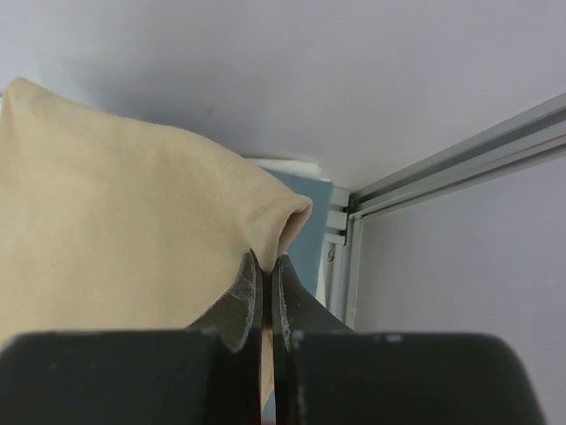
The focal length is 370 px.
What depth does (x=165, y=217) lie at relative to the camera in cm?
20.1

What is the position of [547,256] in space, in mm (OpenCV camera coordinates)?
(180, 30, 253)

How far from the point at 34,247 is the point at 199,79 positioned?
0.158 m

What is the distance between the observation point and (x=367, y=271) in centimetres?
44.8

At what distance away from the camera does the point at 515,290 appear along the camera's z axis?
0.881 feet

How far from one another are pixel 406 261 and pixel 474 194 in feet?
0.329

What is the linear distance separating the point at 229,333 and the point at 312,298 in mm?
31

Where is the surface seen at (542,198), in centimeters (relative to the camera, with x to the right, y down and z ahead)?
(18.5, -1.0, 26.4)

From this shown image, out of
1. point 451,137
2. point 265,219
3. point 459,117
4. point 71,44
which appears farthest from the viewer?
point 451,137

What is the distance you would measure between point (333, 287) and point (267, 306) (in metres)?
0.363

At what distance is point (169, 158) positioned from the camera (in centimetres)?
19.9

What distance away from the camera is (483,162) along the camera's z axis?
0.990 feet

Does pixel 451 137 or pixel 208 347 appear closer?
pixel 208 347

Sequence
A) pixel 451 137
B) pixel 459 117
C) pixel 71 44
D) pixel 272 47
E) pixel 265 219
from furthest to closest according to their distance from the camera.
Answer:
1. pixel 451 137
2. pixel 459 117
3. pixel 71 44
4. pixel 272 47
5. pixel 265 219

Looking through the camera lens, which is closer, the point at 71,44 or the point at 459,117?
the point at 71,44

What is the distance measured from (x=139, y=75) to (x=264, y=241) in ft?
0.685

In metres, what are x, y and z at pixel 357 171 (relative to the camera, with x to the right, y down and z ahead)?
(0.082, -0.045, 0.407)

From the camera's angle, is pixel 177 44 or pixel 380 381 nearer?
pixel 380 381

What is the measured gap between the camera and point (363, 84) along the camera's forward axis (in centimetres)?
25.4

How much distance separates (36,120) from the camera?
21.9 cm

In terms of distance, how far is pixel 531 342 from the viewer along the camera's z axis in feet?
0.821

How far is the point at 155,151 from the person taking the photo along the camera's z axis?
203 mm

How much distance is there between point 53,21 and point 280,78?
0.491 ft
